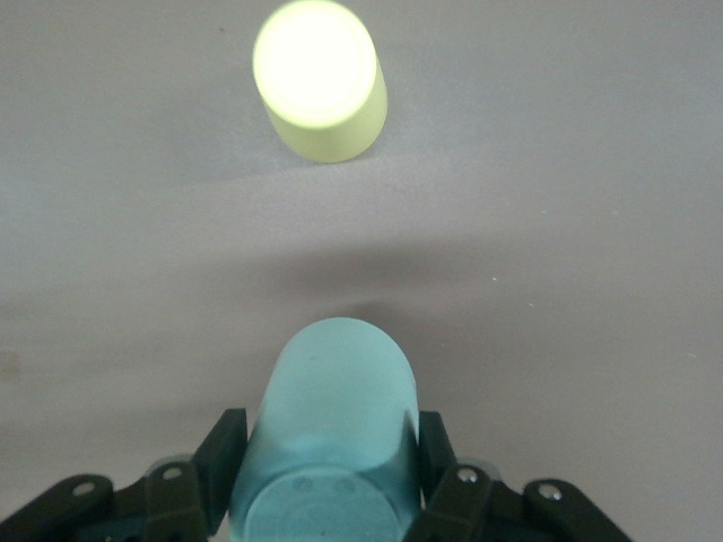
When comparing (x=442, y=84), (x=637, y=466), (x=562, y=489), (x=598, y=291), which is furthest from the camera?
(x=637, y=466)

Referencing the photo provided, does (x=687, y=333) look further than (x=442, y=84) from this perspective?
Yes

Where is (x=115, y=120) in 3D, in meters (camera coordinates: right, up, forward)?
(-0.160, 0.098, 0.278)

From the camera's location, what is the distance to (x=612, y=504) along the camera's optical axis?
0.325m

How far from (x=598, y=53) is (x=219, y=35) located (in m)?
0.238

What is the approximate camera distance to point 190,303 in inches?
11.74

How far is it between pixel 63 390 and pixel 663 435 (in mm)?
434

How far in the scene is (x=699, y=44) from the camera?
27.3 centimetres

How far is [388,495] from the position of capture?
120mm

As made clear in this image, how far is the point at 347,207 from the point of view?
28.8 cm

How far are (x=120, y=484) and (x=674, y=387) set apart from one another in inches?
16.13

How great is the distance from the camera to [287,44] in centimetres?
19.4

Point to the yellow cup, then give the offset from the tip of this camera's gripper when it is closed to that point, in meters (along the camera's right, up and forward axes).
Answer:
(320,79), offset (-0.009, 0.147, 0.034)

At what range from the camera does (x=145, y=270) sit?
0.294m

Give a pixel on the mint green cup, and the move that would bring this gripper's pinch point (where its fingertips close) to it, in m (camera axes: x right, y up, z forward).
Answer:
(327, 419), offset (0.000, 0.016, -0.033)

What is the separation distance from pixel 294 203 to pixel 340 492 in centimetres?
20.3

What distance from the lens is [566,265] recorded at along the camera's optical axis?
29.5 cm

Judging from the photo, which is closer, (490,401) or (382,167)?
(382,167)

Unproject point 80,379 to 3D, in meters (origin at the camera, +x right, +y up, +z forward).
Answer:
(-0.201, -0.076, 0.307)
